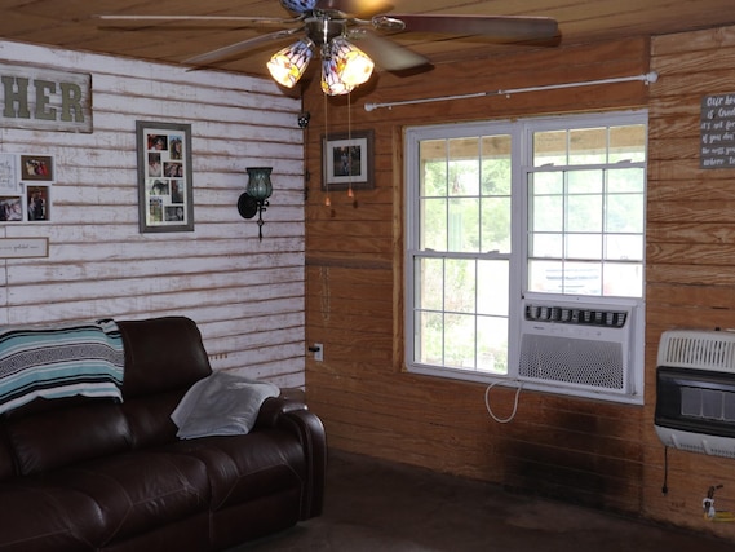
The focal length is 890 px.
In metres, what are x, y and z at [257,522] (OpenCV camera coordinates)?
(-0.51, 1.16, 4.15)

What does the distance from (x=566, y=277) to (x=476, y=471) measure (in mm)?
1259

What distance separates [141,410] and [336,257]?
180 centimetres

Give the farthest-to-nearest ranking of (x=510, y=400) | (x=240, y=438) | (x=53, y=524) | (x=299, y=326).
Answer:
(x=299, y=326) → (x=510, y=400) → (x=240, y=438) → (x=53, y=524)

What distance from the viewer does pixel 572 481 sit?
4.74m

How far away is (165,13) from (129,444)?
202 centimetres

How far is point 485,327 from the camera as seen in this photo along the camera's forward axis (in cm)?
513

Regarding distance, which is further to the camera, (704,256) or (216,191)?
(216,191)

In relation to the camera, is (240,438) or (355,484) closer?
(240,438)

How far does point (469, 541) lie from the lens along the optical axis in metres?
4.21

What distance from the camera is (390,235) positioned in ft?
17.8

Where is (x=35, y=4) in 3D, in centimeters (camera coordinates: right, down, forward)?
(-137, -112, 367)

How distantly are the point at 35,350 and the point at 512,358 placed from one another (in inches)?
99.2

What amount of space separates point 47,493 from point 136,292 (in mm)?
1701

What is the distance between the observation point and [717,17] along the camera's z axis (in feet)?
12.8

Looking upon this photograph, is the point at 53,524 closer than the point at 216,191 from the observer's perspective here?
Yes

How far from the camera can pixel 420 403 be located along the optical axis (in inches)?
212

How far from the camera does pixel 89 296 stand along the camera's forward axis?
4.82 m

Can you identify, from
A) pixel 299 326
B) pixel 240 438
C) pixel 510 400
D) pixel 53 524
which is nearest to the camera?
pixel 53 524

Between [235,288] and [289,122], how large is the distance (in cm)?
117

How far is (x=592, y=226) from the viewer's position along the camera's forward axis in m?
4.67

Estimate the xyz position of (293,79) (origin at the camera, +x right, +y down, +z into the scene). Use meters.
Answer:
(-0.24, -0.65, 2.93)

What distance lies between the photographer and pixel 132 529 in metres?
3.61
